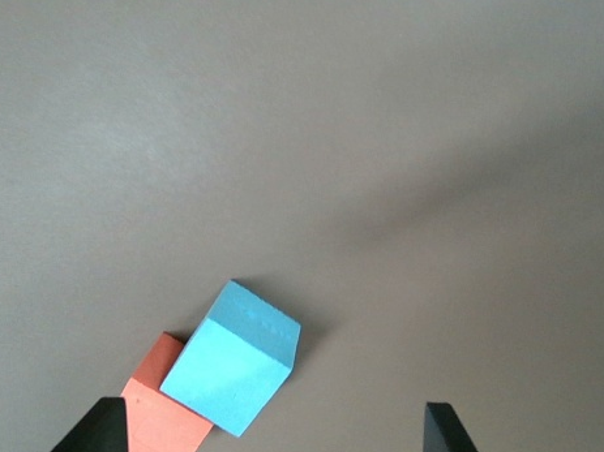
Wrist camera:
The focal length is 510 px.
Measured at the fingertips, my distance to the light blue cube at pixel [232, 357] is 13.9 centimeters.
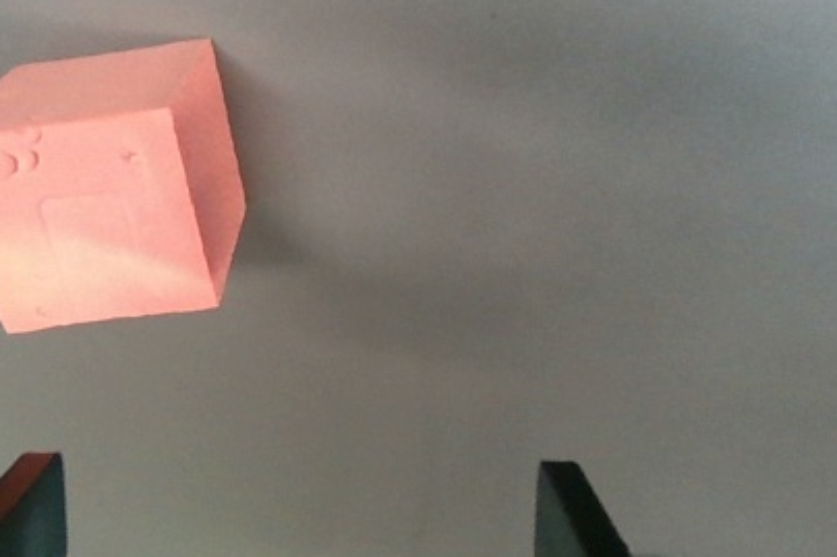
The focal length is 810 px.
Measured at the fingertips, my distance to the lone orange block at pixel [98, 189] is 9.3 centimeters.
